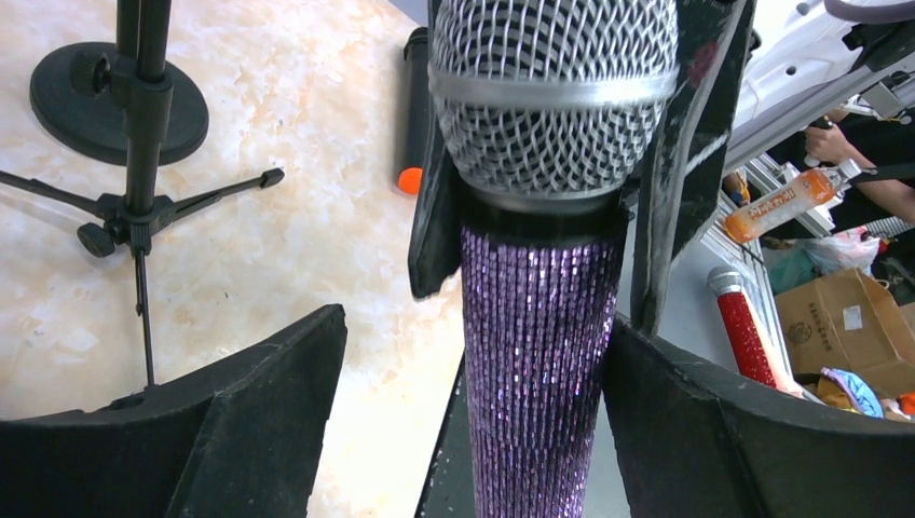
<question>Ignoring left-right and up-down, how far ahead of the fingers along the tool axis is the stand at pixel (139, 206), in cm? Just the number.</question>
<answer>12.2</answer>
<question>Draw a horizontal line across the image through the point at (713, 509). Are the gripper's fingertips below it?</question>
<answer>no</answer>
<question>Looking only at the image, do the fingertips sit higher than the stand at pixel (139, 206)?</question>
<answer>no</answer>
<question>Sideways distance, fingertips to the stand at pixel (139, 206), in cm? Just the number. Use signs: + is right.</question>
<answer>-19.6</answer>
